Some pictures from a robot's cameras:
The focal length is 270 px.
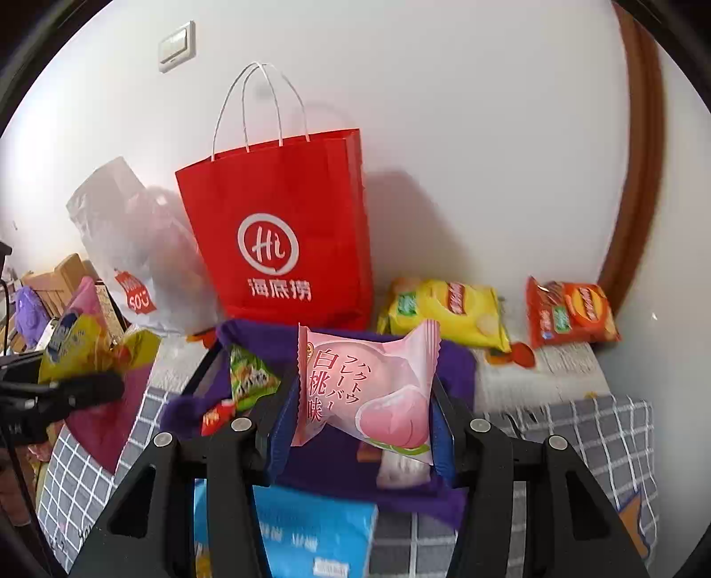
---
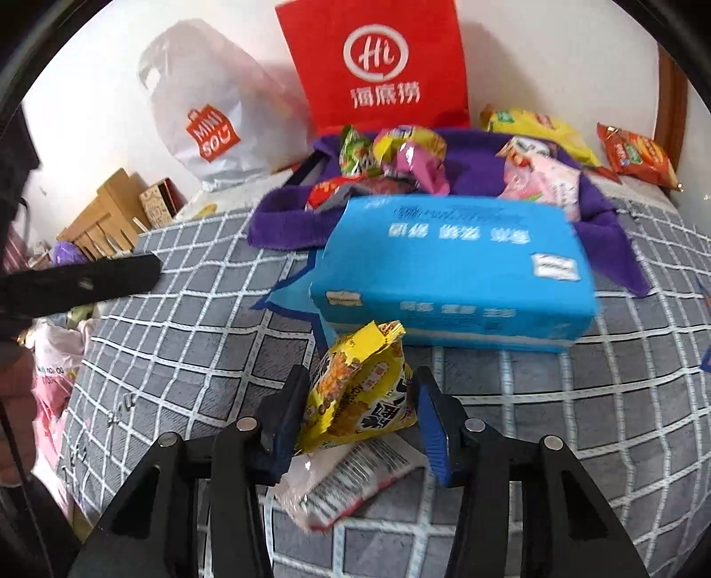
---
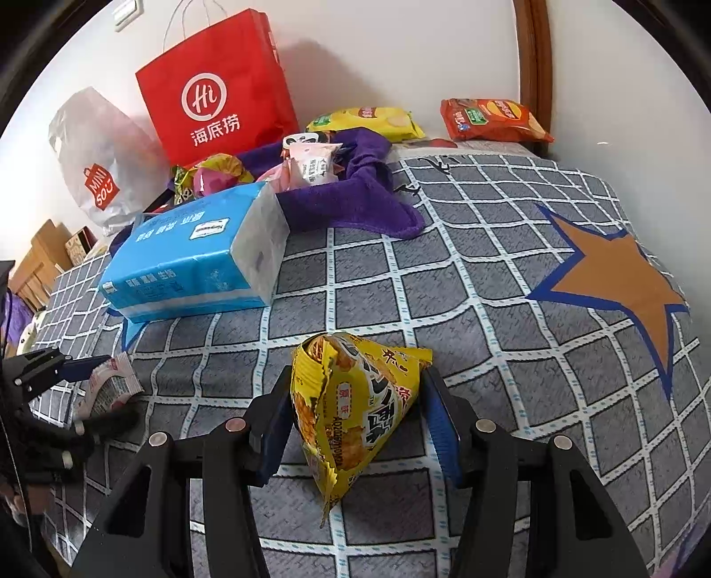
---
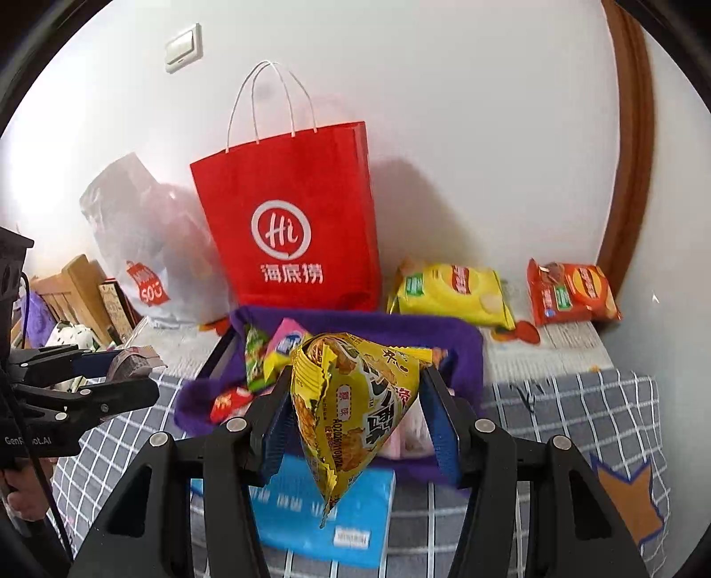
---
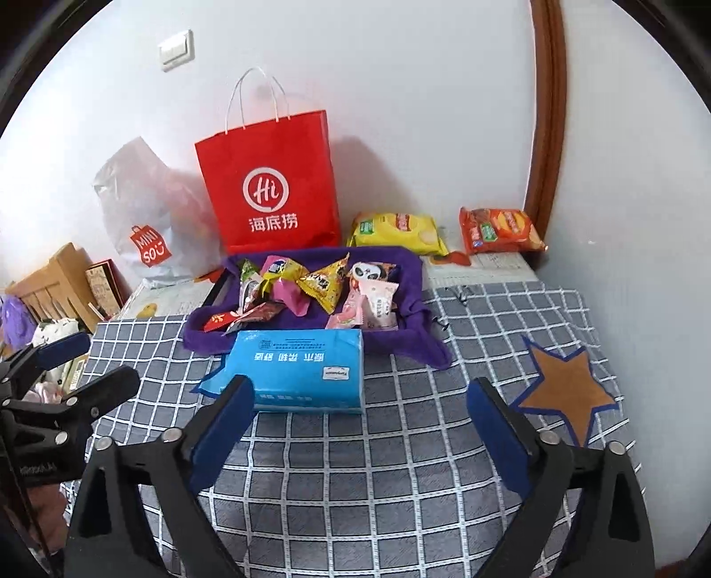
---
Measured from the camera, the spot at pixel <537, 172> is 19.3 inches away.
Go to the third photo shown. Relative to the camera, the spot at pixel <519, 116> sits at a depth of 13.1 inches.
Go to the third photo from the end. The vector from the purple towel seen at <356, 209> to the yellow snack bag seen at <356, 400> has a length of 6.4 inches.
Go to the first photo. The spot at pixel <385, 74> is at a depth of 10.9 inches.
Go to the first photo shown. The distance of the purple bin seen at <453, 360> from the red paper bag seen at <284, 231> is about 9.9 inches.
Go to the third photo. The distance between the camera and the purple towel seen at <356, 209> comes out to 8.1 inches.
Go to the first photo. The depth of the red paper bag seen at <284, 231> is 11.7 inches.
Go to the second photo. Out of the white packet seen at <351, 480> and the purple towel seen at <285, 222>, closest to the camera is the white packet.
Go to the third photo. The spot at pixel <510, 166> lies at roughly 10.4 inches from the camera.
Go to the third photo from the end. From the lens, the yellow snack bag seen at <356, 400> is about 3.2 inches away.
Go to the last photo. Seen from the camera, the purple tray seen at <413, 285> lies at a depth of 15.6 inches.
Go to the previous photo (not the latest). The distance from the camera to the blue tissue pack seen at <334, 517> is 6.2 inches.
